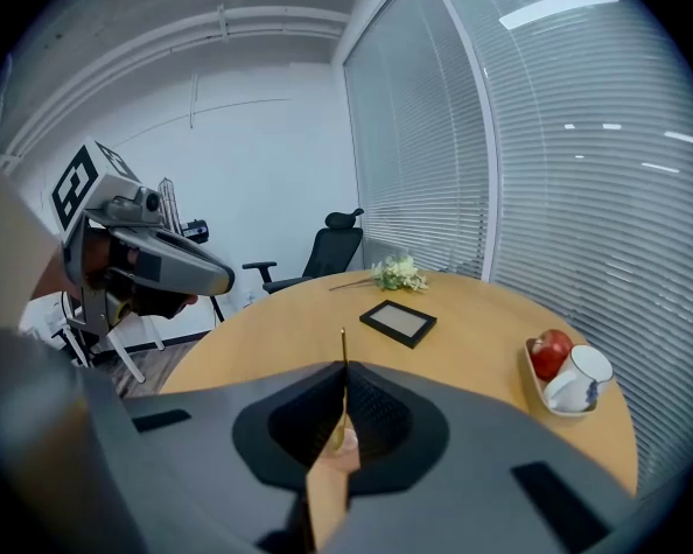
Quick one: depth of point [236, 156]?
115.1 centimetres

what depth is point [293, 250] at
150.4 centimetres

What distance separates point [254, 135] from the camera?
113.3 centimetres

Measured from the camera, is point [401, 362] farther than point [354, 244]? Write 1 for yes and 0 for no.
0

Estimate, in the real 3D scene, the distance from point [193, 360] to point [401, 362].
45.7 centimetres

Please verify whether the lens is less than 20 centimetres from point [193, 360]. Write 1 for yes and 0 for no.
0

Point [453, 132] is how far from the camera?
51.3 centimetres

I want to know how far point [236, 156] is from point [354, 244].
125.8 centimetres

